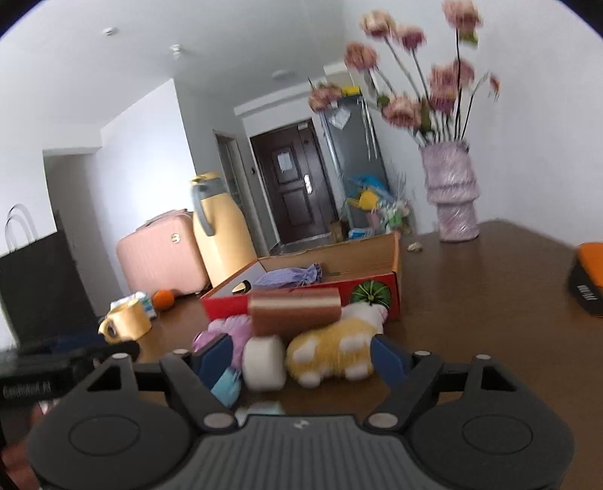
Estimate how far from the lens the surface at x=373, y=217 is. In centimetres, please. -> 266.3 centimetres
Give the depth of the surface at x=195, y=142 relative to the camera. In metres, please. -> 2.863 metres
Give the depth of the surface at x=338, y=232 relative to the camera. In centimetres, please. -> 420.8 centimetres
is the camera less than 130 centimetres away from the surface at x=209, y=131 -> Nope
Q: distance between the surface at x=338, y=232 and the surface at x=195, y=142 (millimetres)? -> 2430 millimetres
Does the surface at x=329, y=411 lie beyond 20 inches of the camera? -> Nope
